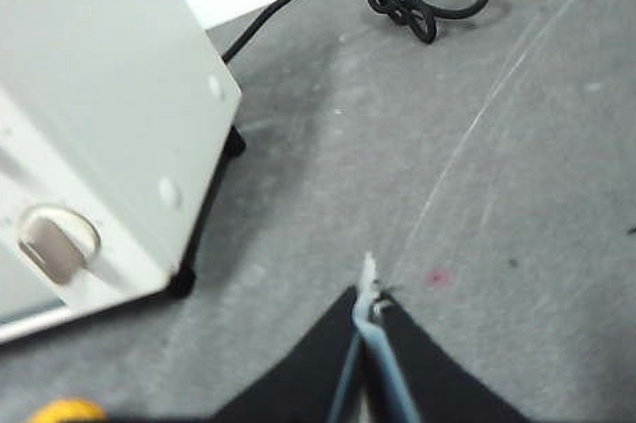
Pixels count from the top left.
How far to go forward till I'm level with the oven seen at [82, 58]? Around 19.2 centimetres.
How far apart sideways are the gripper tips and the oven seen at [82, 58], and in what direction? Left: 13.9 centimetres.
